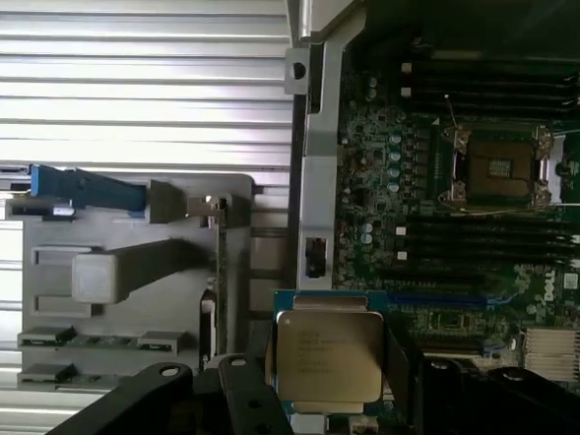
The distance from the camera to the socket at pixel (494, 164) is 332 millimeters.
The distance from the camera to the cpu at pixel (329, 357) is 137 millimeters.
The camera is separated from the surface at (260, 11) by 359 millimeters.
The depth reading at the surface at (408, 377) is 110 millimeters.
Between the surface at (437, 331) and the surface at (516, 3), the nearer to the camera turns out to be the surface at (516, 3).
